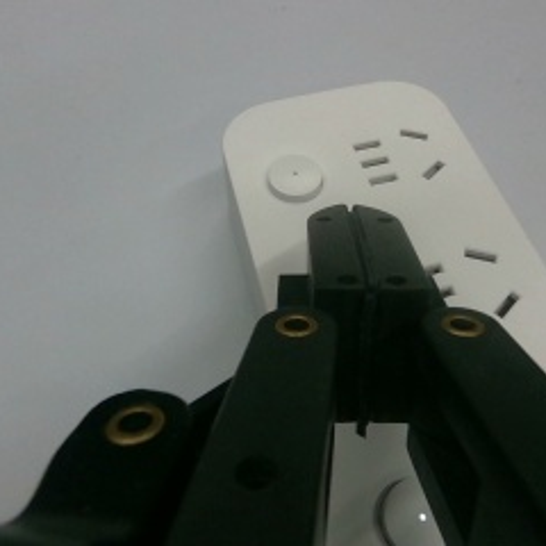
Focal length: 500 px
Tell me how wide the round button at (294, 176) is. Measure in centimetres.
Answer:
1.4 centimetres
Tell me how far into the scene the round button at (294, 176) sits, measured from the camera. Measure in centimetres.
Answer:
13.2 centimetres
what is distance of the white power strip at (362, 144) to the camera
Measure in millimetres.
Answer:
140 millimetres
